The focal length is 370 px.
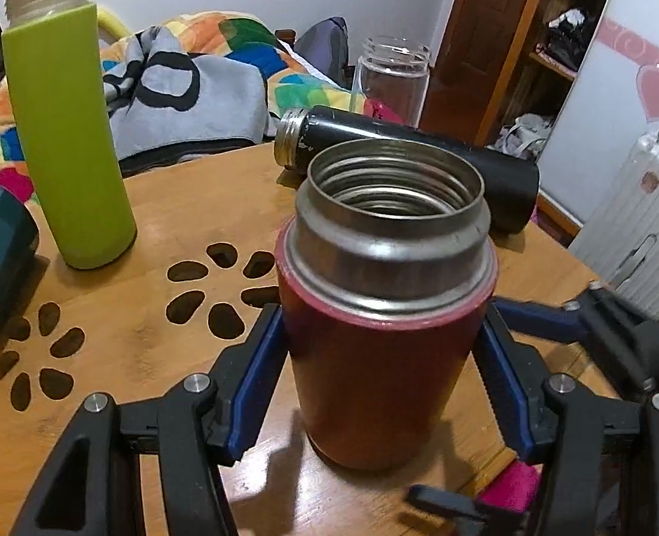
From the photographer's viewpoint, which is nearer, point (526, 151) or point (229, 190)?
point (229, 190)

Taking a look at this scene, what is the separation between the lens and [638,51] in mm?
753

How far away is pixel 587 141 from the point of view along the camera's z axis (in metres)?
1.085

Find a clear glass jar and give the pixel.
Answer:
(390, 84)

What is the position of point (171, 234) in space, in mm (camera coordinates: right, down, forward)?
(-114, -21, 248)

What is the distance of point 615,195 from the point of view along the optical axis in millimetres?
719

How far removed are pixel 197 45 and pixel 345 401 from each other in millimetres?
898

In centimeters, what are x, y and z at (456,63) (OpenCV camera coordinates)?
(83.1, -136.9, 208.6)

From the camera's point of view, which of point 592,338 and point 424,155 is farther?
point 592,338

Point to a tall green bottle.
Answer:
(65,131)

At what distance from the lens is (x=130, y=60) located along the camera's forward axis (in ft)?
1.543

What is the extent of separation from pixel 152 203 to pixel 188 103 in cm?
25.0

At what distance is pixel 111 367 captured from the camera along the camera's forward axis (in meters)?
0.174

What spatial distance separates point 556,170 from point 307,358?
1542 millimetres

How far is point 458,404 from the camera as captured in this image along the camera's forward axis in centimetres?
17.9

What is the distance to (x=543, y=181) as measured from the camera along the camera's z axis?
4.399ft

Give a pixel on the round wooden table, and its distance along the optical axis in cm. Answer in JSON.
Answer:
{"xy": [153, 371], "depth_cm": 17.7}

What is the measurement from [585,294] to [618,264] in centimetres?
86.9

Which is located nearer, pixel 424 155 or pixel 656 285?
pixel 424 155

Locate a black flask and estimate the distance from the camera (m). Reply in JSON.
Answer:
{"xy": [501, 178], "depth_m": 0.243}

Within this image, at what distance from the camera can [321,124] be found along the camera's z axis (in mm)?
263
